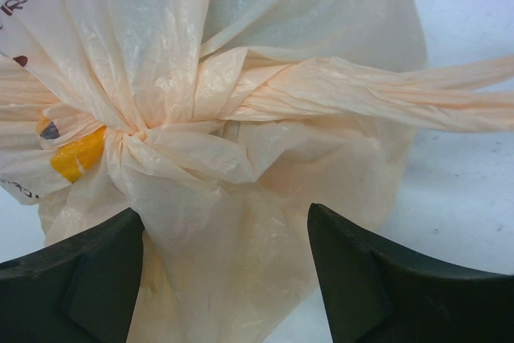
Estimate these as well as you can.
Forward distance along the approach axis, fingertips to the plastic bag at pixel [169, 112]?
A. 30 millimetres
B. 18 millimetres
A.
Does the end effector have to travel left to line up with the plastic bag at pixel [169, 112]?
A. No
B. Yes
B.
